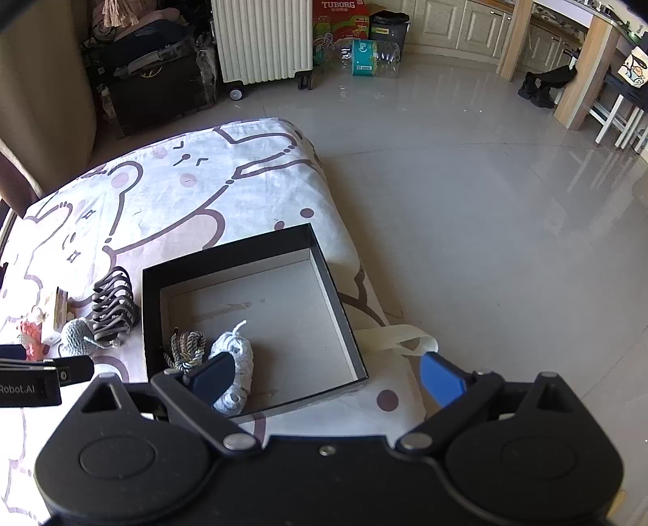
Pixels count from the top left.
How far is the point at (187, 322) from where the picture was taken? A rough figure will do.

Approx. 13 inches

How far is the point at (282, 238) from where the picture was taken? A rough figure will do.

Approx. 13 inches

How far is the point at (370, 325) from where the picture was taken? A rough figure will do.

Approx. 14 inches

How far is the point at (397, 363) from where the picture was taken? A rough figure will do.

Approx. 13 inches

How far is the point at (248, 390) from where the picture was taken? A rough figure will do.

Approx. 11 inches

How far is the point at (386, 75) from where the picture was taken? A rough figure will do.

Approx. 43 inches

